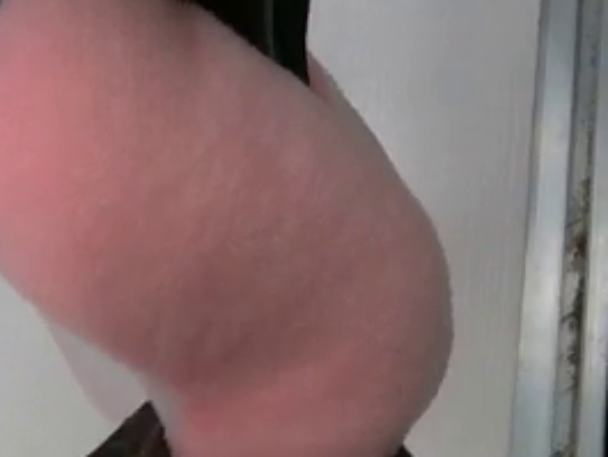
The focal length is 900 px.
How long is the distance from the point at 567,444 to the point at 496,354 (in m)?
0.042

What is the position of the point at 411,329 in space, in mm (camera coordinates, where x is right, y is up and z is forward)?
(12, -11, 96)

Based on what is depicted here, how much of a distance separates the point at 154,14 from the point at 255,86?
1.2 centimetres

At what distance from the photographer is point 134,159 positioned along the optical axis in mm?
86

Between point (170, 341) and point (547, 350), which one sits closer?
point (170, 341)

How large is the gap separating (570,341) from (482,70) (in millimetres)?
116

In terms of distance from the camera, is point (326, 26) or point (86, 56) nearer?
point (86, 56)

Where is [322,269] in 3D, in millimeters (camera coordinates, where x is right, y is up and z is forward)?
(2, -4, 91)

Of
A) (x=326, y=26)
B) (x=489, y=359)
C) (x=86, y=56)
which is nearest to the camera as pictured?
(x=86, y=56)

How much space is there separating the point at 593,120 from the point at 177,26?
30.8cm

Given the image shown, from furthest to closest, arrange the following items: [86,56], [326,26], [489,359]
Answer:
[326,26] → [489,359] → [86,56]

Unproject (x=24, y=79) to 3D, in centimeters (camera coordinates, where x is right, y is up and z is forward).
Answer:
(-2.7, 1.4, 8.7)

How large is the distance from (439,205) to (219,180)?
0.281 metres

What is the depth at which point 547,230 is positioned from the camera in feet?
1.157

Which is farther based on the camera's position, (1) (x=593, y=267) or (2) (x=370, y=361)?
(1) (x=593, y=267)

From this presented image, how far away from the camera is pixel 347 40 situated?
1.279ft

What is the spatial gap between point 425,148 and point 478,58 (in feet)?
0.144

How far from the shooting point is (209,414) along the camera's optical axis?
9.8 centimetres

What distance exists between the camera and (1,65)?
8.8cm

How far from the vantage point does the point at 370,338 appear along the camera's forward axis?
0.310ft

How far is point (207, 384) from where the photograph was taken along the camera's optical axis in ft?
0.315

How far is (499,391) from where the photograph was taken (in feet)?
1.104

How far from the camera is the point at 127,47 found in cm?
8.8
